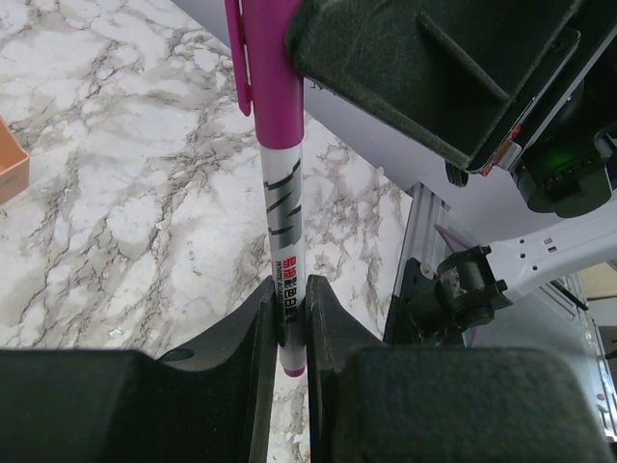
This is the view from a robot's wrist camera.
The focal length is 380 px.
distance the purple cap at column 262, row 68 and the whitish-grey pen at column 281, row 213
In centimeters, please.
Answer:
Approximately 3.7 cm
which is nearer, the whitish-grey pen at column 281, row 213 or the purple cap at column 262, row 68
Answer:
The purple cap
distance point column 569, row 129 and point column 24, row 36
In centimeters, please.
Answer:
Approximately 55.2 cm
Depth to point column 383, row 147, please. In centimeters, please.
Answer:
Approximately 72.3 cm
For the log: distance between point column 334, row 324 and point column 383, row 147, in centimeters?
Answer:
Approximately 67.0 cm
